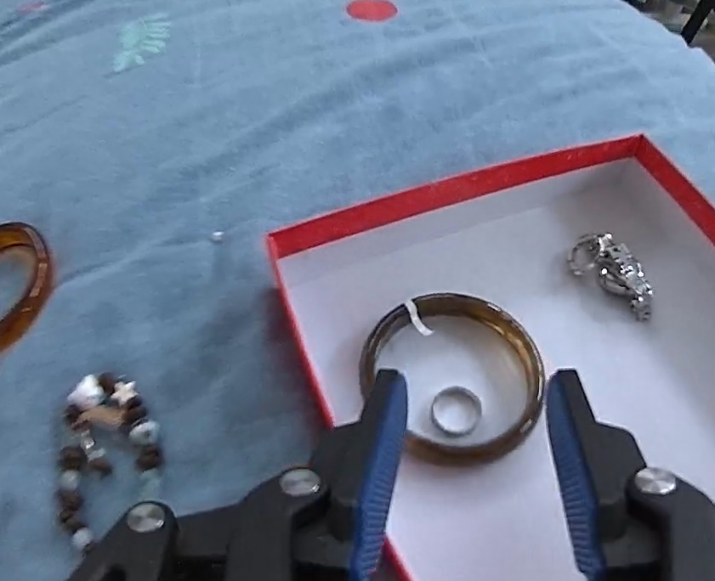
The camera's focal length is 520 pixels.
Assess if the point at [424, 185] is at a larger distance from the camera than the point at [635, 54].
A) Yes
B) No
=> B
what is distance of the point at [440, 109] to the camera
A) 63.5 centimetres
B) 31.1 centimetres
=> B
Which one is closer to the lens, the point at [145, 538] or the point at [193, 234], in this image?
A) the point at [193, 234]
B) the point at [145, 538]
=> B
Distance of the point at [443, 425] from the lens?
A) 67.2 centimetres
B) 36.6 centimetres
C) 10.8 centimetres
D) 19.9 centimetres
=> D
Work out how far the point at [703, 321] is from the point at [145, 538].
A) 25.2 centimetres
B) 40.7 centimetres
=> A
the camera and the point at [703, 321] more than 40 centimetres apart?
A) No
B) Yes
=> A
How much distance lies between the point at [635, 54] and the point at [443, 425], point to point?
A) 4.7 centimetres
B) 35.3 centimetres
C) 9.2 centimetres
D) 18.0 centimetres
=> B
